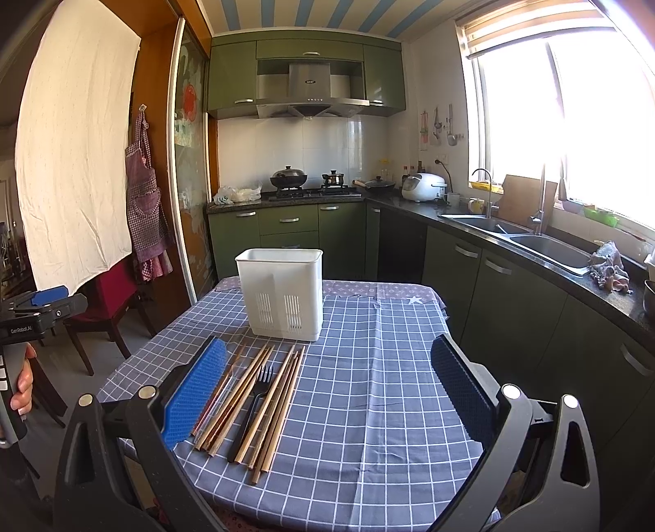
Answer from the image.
Query: Figure out whether the counter at (454, 228) or the white holder at (283, 295) is nearer the camera.
Result: Pretty sure it's the white holder.
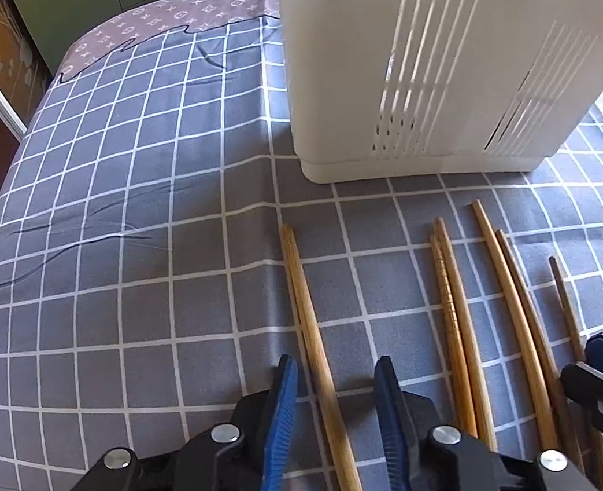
Query: Figure out whether pixel (215, 124) or pixel (287, 217) is nearer the camera.
Result: Pretty sure it's pixel (287, 217).
